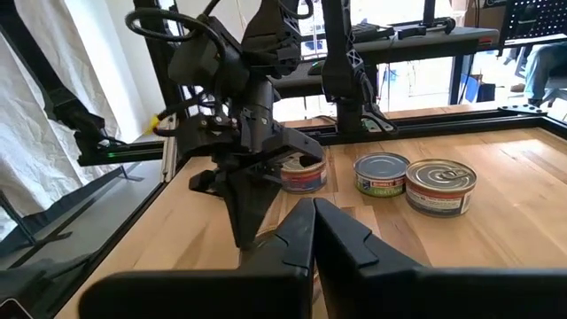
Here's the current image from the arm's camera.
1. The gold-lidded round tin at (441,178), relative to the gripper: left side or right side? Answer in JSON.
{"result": "right"}
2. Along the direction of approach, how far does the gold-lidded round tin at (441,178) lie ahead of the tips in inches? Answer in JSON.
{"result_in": 9.8}
